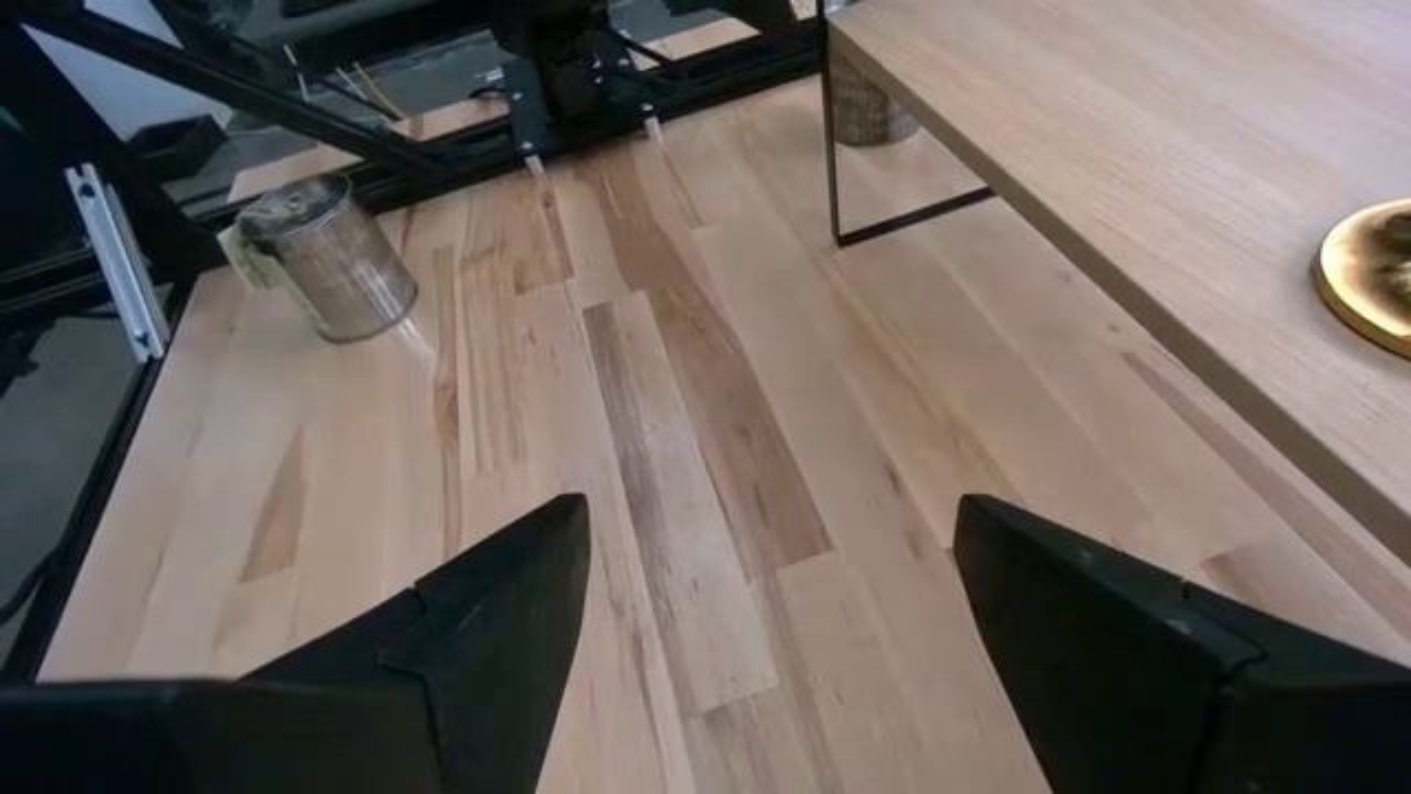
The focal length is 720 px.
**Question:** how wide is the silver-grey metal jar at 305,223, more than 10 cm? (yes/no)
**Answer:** no

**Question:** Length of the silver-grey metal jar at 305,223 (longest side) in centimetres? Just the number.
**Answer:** 11.2

